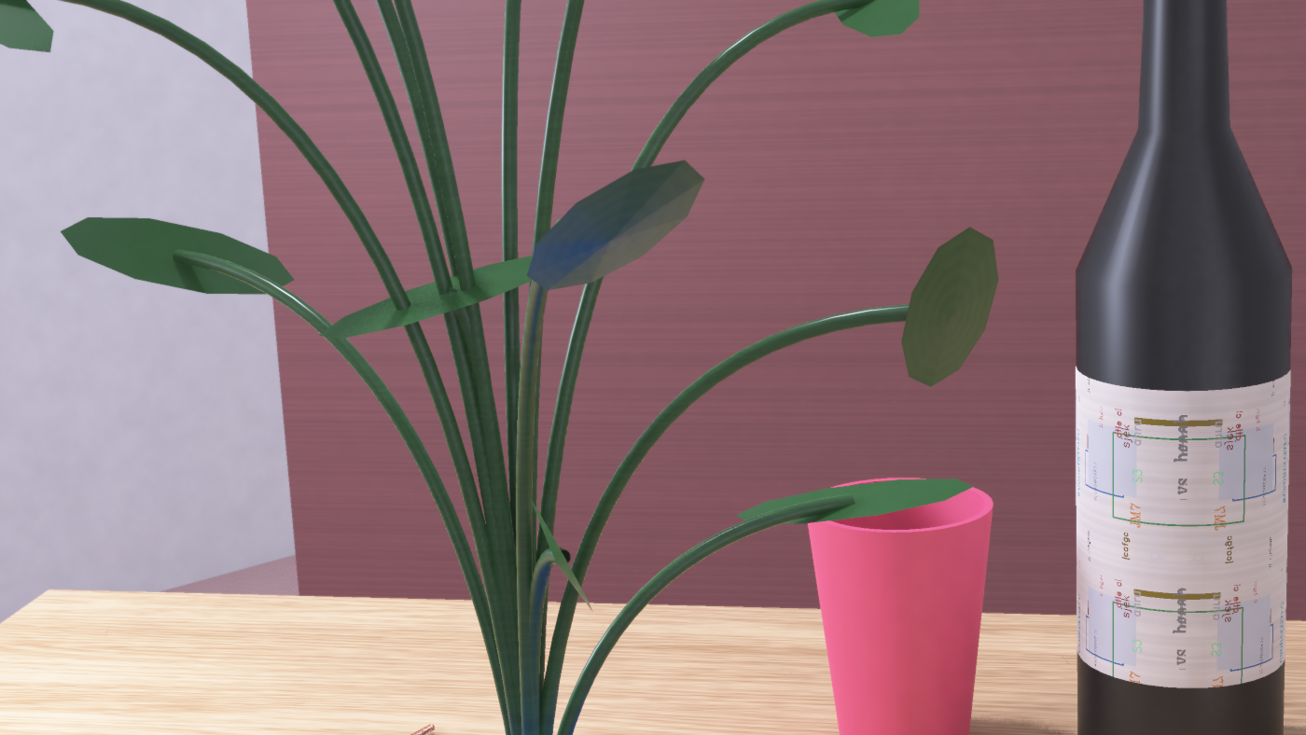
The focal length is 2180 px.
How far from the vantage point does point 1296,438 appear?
4.211 ft

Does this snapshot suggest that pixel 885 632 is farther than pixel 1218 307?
Yes

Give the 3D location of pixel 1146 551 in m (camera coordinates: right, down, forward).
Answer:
(0.176, 0.066, 0.776)

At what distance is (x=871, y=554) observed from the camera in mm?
800

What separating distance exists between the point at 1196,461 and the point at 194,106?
3.215 metres

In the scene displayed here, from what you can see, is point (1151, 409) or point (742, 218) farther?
point (742, 218)

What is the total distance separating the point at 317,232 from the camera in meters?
1.381

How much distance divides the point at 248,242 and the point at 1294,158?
2862 millimetres

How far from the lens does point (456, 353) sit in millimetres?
538

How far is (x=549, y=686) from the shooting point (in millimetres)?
557

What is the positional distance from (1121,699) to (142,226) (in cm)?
39.5

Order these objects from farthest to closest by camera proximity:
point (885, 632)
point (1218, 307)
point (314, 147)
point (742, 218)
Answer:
point (742, 218) > point (885, 632) > point (1218, 307) > point (314, 147)

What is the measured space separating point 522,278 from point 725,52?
0.078m

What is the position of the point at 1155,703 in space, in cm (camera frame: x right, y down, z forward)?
(18.2, 12.2, 78.8)

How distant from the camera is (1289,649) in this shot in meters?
0.924

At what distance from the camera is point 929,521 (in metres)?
0.858

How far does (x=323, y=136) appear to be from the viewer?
1.365 m
